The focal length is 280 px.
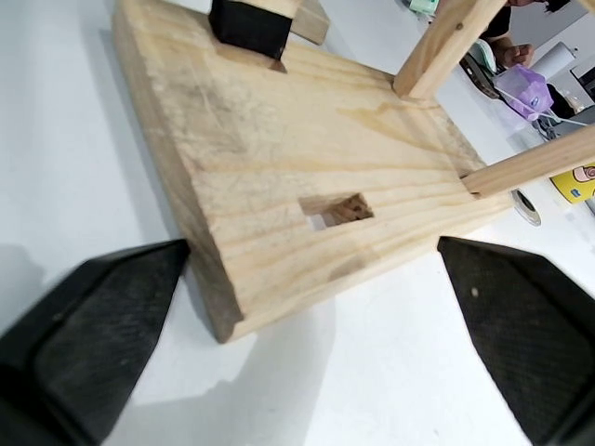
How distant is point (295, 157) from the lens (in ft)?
0.350

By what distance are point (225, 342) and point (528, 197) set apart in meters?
0.404

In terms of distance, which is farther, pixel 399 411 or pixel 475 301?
pixel 399 411

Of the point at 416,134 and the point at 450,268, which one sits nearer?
the point at 450,268

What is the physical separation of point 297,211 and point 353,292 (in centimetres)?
5.8

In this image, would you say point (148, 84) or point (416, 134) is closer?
point (148, 84)

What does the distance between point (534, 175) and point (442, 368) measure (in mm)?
132

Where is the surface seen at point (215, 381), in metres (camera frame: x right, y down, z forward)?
(-0.026, 0.044, 0.086)

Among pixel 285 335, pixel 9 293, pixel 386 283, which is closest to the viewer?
pixel 9 293

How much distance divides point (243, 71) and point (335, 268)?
3.93 inches

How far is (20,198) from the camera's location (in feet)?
0.269

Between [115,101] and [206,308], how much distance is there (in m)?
0.095

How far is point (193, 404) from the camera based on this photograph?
3.18 inches

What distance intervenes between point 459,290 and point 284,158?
7.4cm

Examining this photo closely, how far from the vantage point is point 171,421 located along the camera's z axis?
0.250 ft

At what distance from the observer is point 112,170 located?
0.339ft

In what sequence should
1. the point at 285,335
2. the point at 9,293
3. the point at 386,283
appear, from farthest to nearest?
the point at 386,283 → the point at 285,335 → the point at 9,293

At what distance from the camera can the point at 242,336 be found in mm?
96

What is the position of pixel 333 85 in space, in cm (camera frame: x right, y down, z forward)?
(1.8, -8.1, 15.0)

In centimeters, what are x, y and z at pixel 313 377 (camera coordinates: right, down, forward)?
(0.5, 5.0, 10.1)

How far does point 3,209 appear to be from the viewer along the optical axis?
7.8 cm

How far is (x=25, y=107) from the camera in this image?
9.5 cm

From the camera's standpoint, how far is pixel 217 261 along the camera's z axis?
76 millimetres
